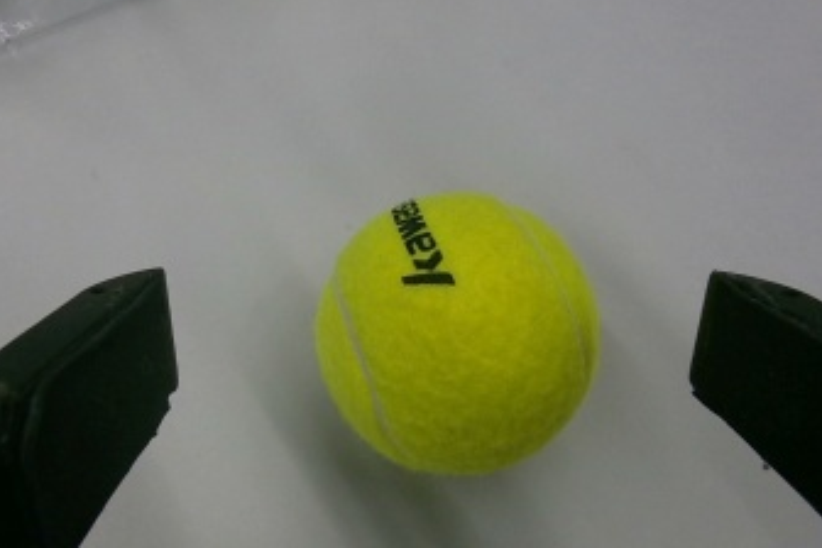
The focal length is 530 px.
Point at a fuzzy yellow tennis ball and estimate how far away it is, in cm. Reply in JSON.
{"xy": [458, 331], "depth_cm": 9.9}
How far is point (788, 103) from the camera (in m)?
0.21
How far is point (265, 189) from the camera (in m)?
0.18
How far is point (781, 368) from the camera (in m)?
0.07
